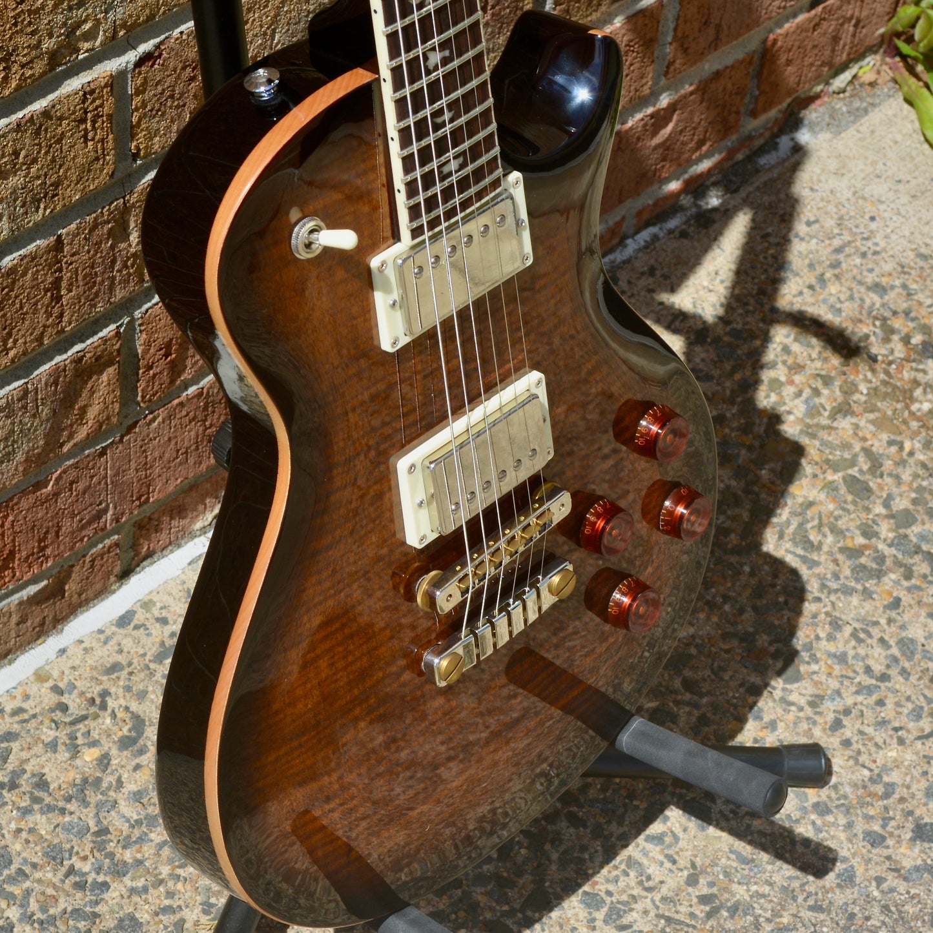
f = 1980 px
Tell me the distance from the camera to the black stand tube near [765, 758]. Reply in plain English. Estimated at 114.4 centimeters.
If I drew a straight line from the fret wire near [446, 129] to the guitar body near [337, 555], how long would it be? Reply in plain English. I'd say 20.2 centimeters.
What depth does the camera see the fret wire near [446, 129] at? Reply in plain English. 87.7 centimeters or so.
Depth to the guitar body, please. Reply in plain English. Estimated at 91.6 centimeters.
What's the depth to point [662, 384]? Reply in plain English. It's about 104.4 centimeters away.
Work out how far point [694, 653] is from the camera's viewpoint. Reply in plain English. The camera is 126.3 centimeters from point [694, 653].
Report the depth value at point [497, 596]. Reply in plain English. Somewhere near 99.1 centimeters.
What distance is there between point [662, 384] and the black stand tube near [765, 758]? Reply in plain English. Estimated: 24.5 centimeters.
